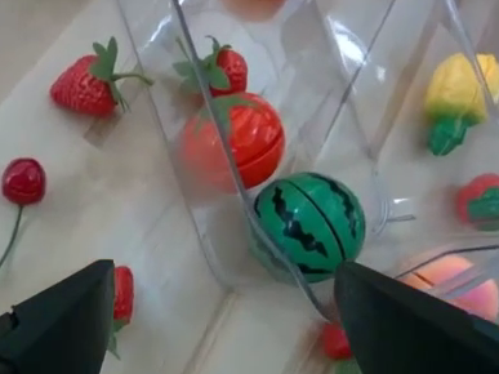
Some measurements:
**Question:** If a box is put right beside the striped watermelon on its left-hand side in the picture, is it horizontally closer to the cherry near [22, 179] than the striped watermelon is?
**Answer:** yes

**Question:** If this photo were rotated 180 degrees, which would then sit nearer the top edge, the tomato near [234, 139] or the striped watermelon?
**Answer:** the striped watermelon

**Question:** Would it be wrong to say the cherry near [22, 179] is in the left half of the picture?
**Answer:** no

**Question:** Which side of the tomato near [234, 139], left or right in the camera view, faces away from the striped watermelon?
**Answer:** left

